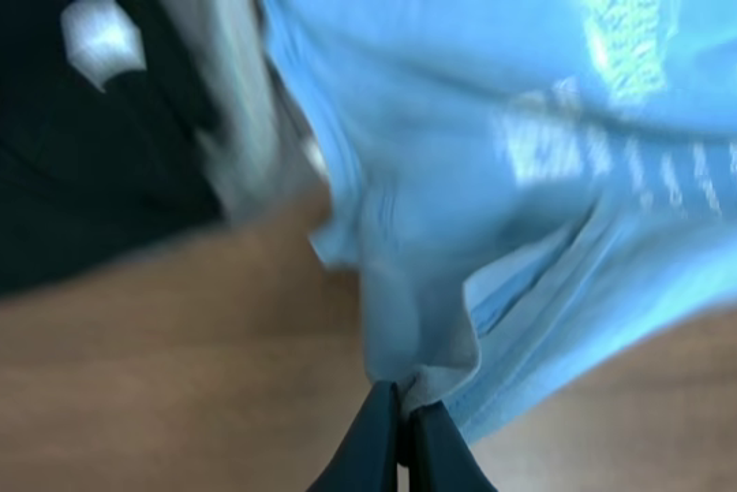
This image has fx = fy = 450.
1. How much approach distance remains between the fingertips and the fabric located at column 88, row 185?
0.175 m
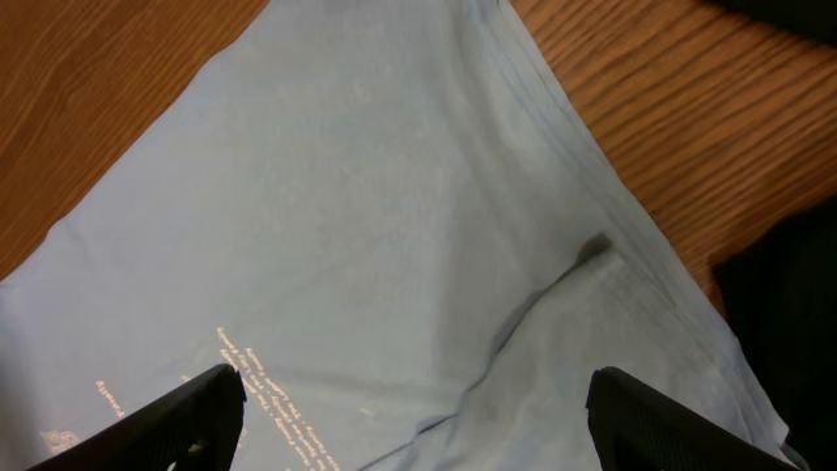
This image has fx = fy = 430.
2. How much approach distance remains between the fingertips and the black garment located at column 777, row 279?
0.090 m
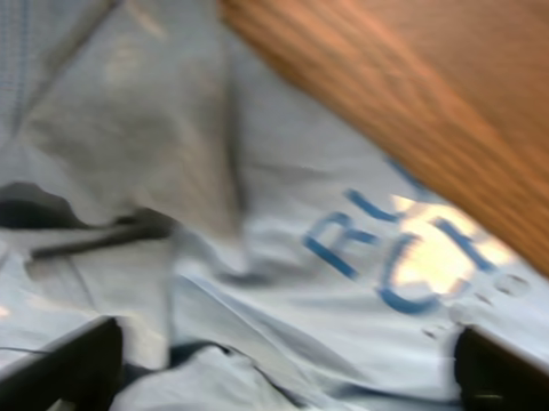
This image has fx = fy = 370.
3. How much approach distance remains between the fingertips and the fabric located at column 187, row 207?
0.085 m
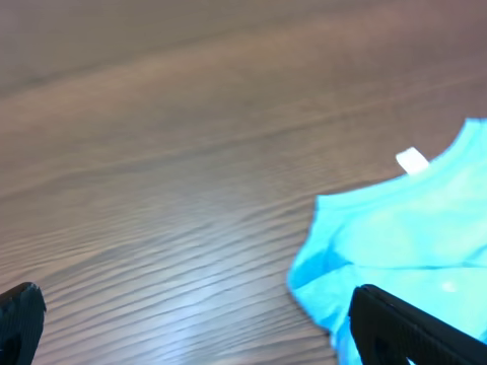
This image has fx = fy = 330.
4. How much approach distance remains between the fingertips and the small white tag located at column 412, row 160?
0.255 m
